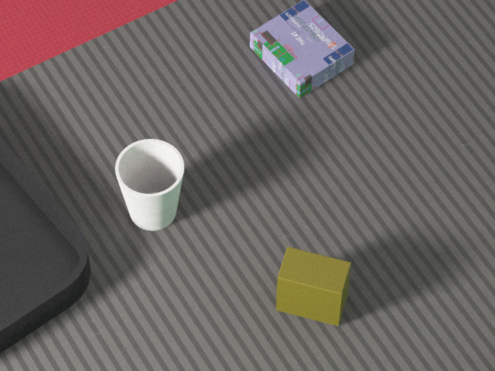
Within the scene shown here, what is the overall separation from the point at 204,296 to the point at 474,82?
0.396 metres

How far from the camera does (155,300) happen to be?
1.731 meters

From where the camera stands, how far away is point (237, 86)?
1875 mm

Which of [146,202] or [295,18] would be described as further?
[295,18]

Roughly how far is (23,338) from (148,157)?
223 mm

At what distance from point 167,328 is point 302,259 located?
0.508 feet

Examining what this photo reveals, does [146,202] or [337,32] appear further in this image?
[337,32]

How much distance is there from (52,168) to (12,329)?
0.692 feet

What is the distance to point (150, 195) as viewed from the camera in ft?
5.582

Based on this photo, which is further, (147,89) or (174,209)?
(147,89)

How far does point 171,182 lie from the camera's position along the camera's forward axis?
69.71 inches

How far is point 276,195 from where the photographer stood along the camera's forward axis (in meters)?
1.799

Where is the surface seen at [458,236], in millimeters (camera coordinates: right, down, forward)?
(217, 52, 1774)

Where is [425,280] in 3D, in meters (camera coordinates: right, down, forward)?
(0.180, 0.097, 1.745)

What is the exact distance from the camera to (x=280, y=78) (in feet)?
6.169

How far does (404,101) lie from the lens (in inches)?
73.44

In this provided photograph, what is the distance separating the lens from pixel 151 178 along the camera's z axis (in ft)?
5.839
